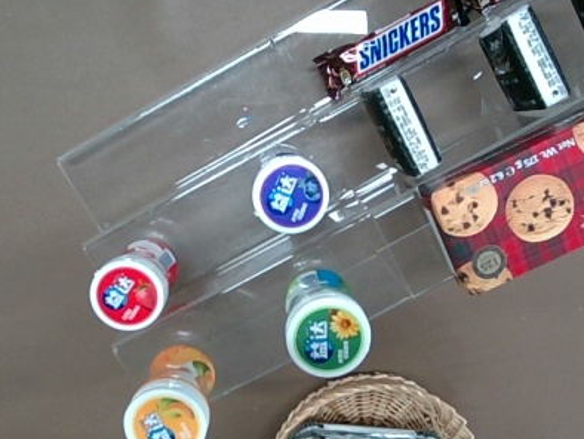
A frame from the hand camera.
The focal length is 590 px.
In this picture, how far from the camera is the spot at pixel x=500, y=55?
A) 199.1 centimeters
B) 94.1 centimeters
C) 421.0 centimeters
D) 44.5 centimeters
D
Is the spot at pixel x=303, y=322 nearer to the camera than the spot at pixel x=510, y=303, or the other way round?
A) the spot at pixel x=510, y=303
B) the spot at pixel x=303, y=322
B
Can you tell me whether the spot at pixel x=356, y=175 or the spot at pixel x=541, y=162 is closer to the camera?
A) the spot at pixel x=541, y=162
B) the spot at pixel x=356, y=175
A
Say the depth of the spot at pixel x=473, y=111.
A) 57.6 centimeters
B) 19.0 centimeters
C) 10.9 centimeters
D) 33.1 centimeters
A
